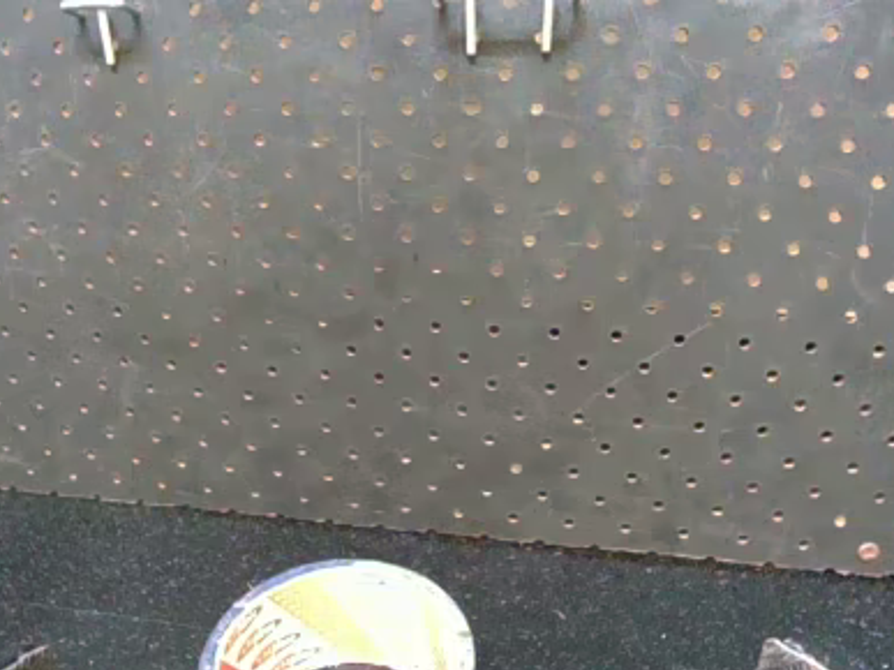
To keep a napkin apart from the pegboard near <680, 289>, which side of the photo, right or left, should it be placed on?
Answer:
left
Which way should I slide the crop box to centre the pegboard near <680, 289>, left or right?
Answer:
right
